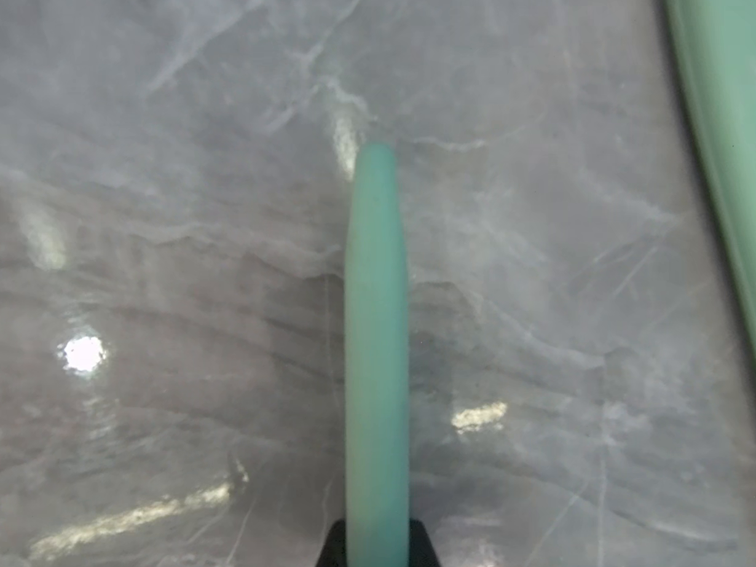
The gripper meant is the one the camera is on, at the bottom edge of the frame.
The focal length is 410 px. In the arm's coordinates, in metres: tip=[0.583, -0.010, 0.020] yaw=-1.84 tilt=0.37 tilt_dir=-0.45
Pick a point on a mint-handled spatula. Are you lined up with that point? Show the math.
Mint-handled spatula: pixel (729, 27)
Where the gripper would land: (381, 543)
Offset right in the picture ≈ 0.070 m
Offset up in the picture ≈ 0.106 m
Picture right, in the arm's axes = (cos(yaw), sin(yaw)) = (cos(-1.84), sin(-1.84)) = (-0.266, -0.964)
Picture up, in the arm's axes = (-sin(yaw), cos(yaw)) = (0.964, -0.266)
Move = offset right × picture right + offset up × picture up = 0.070 × (-0.266, -0.964) + 0.106 × (0.964, -0.266) = (0.084, -0.096) m
New position = tip + move = (0.583, -0.010) + (0.084, -0.096) = (0.667, -0.106) m
Distance to move = √(0.084² + (-0.096)²) = 0.128 m
Lined up (within 0.02 m)? 0.128 ≥ 0.02, so no
